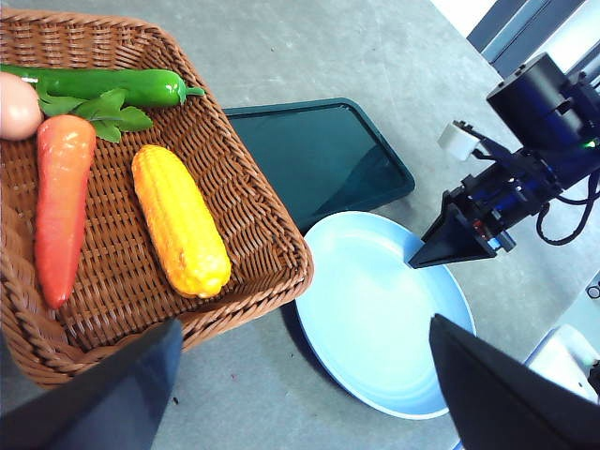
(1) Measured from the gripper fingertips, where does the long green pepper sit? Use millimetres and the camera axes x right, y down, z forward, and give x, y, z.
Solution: (-171, -143, 221)
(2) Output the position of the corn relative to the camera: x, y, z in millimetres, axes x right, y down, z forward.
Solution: (-90, -4, 304)
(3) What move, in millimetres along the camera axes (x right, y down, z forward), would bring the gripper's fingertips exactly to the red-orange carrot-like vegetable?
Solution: (-164, -42, 160)
